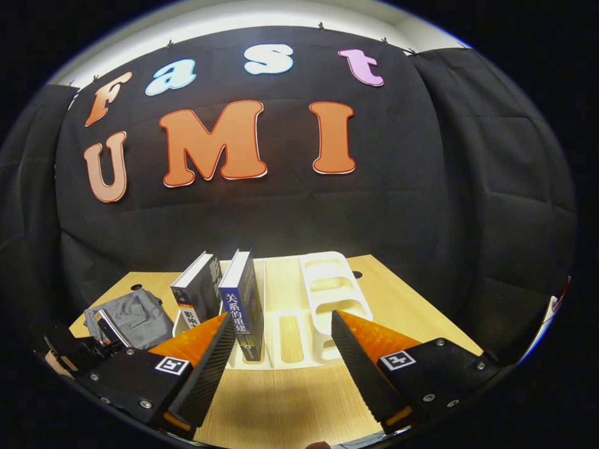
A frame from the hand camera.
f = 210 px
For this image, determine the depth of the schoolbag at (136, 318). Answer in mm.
329
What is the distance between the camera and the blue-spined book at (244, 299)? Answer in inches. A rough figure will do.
11
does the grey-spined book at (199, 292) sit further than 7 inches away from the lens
Yep
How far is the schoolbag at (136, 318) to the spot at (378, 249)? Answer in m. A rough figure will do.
0.89
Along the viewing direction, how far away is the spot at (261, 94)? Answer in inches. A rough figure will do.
20
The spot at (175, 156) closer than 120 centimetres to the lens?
Yep
